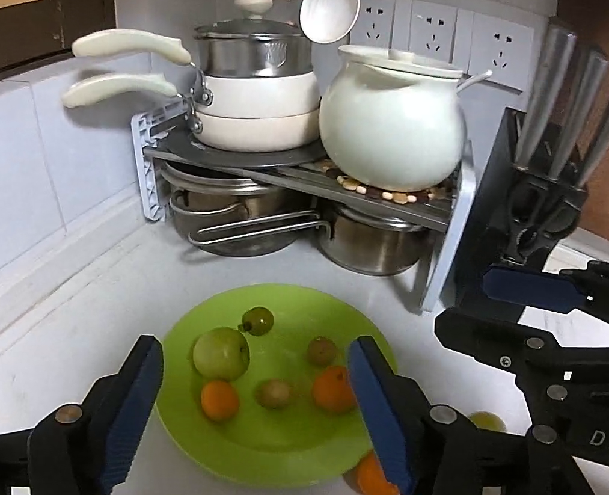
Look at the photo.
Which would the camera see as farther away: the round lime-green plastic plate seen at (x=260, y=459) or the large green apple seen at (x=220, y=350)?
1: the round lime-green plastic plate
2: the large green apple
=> 2
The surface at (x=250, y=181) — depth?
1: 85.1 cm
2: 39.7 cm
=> 2
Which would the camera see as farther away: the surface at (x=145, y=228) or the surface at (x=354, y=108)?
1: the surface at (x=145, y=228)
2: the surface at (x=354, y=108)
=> 1
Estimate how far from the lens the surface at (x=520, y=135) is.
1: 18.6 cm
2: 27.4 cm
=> 2
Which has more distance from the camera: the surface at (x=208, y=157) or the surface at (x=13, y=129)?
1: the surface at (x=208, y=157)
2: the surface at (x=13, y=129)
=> 1
